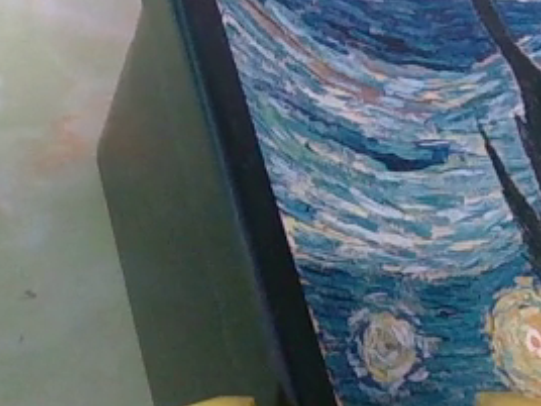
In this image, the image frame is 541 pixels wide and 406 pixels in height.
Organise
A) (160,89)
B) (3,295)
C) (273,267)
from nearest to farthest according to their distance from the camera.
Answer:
(273,267) < (160,89) < (3,295)

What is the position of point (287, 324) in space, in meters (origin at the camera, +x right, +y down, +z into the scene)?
(0.002, 0.014, 0.092)

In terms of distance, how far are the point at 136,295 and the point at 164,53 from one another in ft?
0.220

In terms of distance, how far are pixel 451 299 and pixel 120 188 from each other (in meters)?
0.083

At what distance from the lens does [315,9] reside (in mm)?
108

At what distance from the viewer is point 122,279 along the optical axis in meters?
0.174

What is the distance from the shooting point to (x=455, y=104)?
0.360 ft

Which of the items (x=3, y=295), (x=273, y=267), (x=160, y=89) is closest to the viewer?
(x=273, y=267)

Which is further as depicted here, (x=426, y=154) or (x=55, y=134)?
(x=55, y=134)

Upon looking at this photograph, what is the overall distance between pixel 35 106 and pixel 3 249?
3.3 cm

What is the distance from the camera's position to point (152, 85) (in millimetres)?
125

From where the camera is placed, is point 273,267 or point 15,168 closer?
point 273,267

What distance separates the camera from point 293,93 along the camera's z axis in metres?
0.103

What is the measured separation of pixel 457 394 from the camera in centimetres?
9.5

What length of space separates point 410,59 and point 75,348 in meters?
0.095

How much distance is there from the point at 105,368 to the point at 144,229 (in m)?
0.037

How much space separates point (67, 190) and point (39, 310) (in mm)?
26

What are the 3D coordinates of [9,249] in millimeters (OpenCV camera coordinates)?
(-53, 9, 170)

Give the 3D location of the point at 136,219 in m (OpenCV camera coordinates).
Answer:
(-0.025, 0.003, 0.153)

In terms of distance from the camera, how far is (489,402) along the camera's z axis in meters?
0.087

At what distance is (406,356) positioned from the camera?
9.5cm

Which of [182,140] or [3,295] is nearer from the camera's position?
[182,140]

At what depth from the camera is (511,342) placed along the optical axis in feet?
0.328
